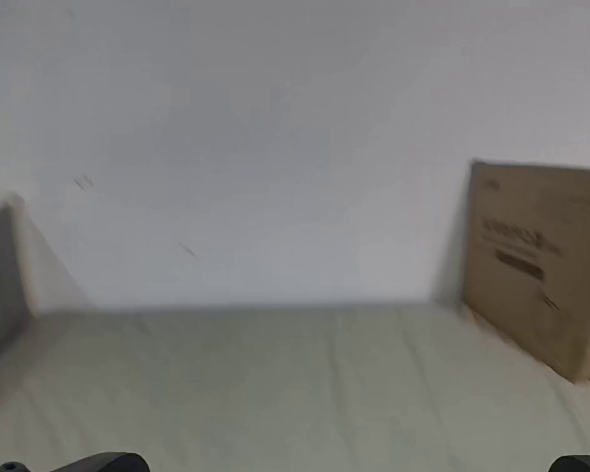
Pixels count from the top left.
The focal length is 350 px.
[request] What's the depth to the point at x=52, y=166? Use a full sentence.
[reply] From the viewpoint of this photo, the point at x=52, y=166 is 97.3cm away.
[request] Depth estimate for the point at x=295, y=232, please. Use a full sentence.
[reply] Seen from the camera, the point at x=295, y=232 lies at a depth of 109.6cm.
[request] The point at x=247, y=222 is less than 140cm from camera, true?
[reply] Yes.
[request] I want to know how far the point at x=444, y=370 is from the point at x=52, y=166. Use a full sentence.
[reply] The distance separating the point at x=444, y=370 and the point at x=52, y=166 is roughly 126.3cm.
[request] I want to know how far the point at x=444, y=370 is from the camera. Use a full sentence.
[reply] The camera is separated from the point at x=444, y=370 by 69.9cm.
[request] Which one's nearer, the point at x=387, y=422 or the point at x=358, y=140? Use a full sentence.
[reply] Of the point at x=387, y=422 and the point at x=358, y=140, nearest the camera position is the point at x=387, y=422.
